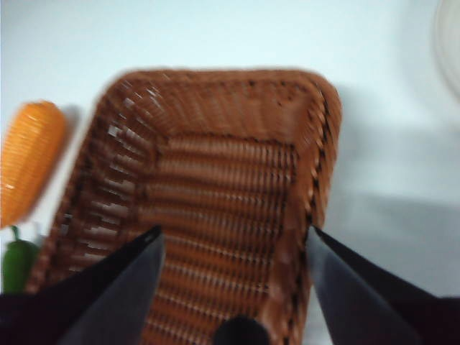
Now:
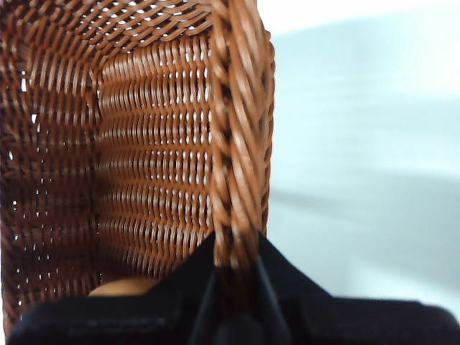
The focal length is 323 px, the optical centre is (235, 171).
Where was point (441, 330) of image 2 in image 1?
on the gripper
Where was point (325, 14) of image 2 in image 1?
[197, 37]
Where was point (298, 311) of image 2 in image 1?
on the gripper
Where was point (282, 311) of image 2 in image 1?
on the gripper
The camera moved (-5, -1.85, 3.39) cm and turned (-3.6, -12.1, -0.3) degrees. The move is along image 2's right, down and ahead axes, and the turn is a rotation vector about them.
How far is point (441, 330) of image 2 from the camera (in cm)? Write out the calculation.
Match in image 1: it moves with the camera, so can't triangulate
Estimated depth ~ 5.4 cm
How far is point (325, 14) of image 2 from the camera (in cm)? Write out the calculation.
Match in image 1: (197, 37)
Lens distortion: small
With the camera's turn undone = (197, 37) rotated by (3.6, 12.1, 0.3) degrees = (266, 13)
Disparity in x = 266 - 325 = -59 px
Pixels from centre = 266 - 235 = 31 px
Depth = (focal length * move right - pixels from centre * move ahead) / disparity = (323 * (-5) - 31 * 3.39) / (-59) = (-1615 - 105.09) / (-59) = -1720.09 / (-59) = 29.2 cm
